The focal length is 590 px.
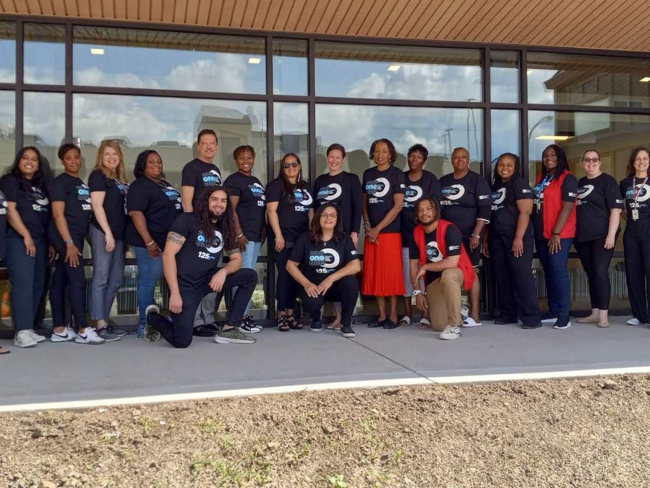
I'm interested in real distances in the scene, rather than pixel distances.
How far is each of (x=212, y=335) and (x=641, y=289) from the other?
158 inches

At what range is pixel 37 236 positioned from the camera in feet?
15.8

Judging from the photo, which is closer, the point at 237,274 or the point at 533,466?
the point at 533,466

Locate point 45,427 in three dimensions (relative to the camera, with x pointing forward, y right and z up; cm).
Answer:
(275, -129, -85)

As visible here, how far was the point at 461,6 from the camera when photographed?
539 centimetres

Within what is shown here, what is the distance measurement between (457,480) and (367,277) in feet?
9.96

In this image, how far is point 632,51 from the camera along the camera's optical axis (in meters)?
6.37

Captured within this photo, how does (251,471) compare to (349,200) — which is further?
(349,200)

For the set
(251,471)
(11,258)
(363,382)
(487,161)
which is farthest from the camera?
(487,161)

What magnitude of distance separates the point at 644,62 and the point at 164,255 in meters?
5.59

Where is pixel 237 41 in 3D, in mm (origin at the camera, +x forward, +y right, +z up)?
(5825, -854, 1979)

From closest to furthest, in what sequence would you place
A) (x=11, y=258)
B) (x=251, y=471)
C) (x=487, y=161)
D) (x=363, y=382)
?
(x=251, y=471) → (x=363, y=382) → (x=11, y=258) → (x=487, y=161)

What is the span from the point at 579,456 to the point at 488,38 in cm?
452

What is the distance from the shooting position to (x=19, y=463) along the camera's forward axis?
2.49m

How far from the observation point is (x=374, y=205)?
555 cm

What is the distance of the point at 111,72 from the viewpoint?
5595mm

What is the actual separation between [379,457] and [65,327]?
11.0 ft

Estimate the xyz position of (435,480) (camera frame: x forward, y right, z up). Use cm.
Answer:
(259, 48, -103)

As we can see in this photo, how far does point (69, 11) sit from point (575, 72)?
5123 millimetres

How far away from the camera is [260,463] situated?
2592 mm

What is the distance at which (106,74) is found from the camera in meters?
5.58

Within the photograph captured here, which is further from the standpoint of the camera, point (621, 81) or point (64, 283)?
point (621, 81)

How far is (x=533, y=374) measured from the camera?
3607mm
